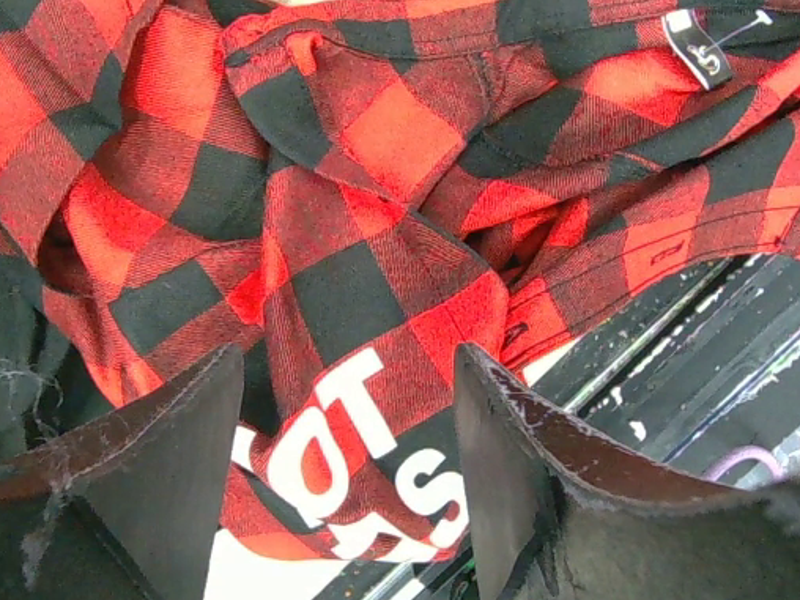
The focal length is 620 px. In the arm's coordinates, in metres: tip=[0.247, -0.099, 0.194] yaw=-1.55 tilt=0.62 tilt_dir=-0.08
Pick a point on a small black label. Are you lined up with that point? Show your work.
Small black label: pixel (701, 43)
Where the gripper would land if it went straight down: (340, 274)
Offset right in the picture ≈ 0.146 m
Offset up in the picture ≈ 0.087 m
Picture right, in the arm's axes = (cos(yaw), sin(yaw)) = (cos(-1.55), sin(-1.55)) = (0.021, -1.000)
Picture up, in the arm's axes = (-sin(yaw), cos(yaw)) = (1.000, 0.021)
Move = offset right * picture right + offset up * picture up = 0.146 * (0.021, -1.000) + 0.087 * (1.000, 0.021) = (0.090, -0.144) m
New position = tip + move = (0.247, -0.099) + (0.090, -0.144) = (0.337, -0.243) m
Distance to move = sqrt(0.090^2 + (-0.144)^2) = 0.170 m
Lined up (within 0.02 m)? 0.170 >= 0.02, so no
